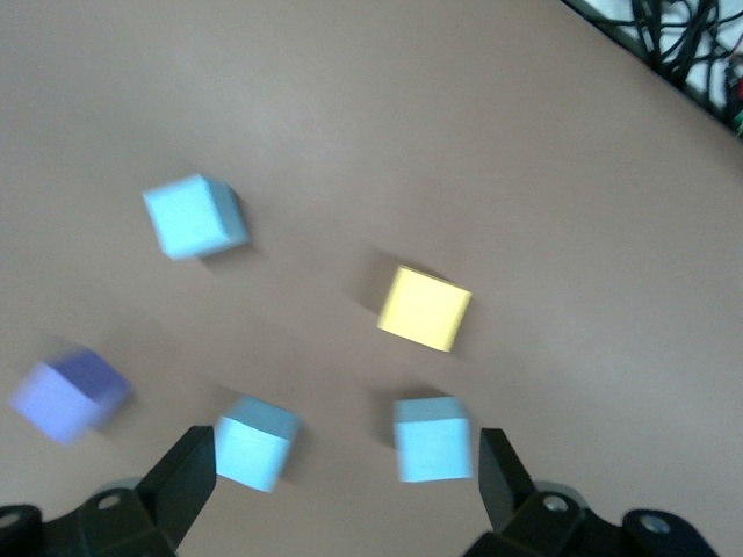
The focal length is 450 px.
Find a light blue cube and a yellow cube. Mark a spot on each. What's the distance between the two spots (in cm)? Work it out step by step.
Light blue cube: pixel (194, 211), depth ~ 41.2 cm
Yellow cube: pixel (424, 308), depth ~ 41.0 cm
Gap across the image ~ 22.8 cm
Depth gap = 41.2 - 41.0 = 0.2 cm
Distance = sqrt(gap across the image**2 + depth gap**2) = sqrt(22.8**2 + 0.2**2) = 22.8 cm
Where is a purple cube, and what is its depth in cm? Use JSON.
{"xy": [67, 395], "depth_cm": 43.9}
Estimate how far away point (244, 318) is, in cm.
48.2
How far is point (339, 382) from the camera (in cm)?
48.4
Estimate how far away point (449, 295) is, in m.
0.408
